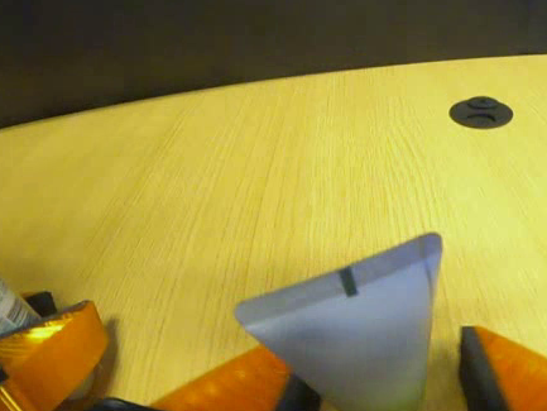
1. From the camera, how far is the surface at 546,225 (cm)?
Approx. 19.2 cm.
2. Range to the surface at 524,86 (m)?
Approx. 0.314 m.
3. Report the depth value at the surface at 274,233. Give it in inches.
Approx. 9.8 in.
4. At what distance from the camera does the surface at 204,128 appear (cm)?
Approx. 37.6 cm.
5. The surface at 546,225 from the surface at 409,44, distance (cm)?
Approx. 27.5 cm.
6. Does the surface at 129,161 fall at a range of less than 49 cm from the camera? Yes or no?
Yes.
